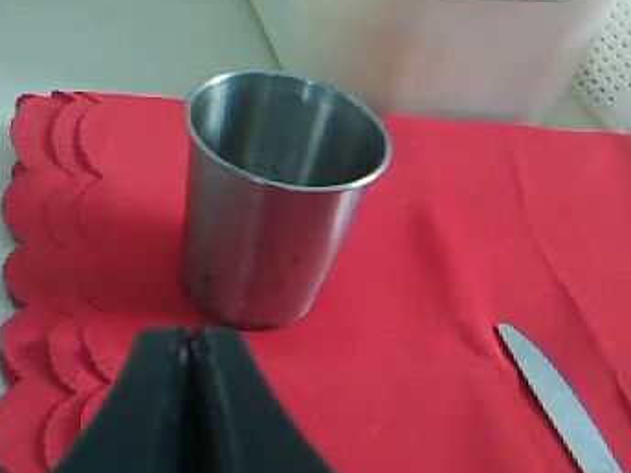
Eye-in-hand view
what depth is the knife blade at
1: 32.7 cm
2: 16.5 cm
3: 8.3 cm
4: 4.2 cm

1

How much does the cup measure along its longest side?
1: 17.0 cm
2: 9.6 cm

2

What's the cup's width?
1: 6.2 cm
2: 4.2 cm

1

